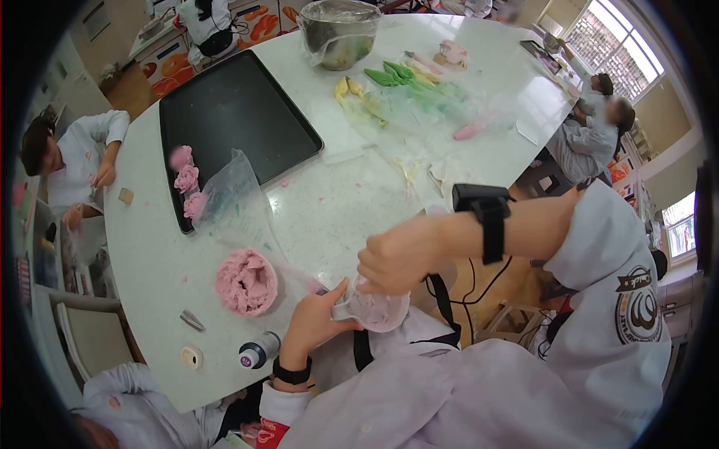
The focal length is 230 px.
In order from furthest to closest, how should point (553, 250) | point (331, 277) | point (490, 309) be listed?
point (490, 309) > point (331, 277) > point (553, 250)

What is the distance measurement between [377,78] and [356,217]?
44.9 centimetres

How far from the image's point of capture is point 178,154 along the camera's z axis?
1.422 ft

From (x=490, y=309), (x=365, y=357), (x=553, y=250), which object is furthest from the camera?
(x=490, y=309)

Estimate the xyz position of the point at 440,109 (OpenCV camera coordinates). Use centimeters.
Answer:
(22.8, -31.9, 59.1)

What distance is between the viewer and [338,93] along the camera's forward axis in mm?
562

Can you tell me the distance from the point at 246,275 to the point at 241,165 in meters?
0.220

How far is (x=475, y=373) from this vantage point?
0.559 ft

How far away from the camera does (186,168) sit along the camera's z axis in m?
0.420

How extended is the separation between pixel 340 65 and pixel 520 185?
5.969ft

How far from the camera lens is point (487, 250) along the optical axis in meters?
0.198

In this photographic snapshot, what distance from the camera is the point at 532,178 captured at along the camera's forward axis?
1509 mm

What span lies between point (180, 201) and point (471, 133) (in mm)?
790

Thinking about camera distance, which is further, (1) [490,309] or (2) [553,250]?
(1) [490,309]

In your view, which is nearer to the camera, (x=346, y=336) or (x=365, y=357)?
(x=365, y=357)

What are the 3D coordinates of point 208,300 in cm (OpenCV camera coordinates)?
(-32.6, 17.3, 38.7)

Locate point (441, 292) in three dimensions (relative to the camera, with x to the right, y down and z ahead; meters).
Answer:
(0.199, 0.187, 0.538)

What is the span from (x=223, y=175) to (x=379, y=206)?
12.99 inches

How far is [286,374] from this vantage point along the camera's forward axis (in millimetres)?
266

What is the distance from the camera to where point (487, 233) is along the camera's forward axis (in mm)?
194

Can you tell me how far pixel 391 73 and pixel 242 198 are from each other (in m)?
0.578

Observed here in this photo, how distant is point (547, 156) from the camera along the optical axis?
132.6 centimetres
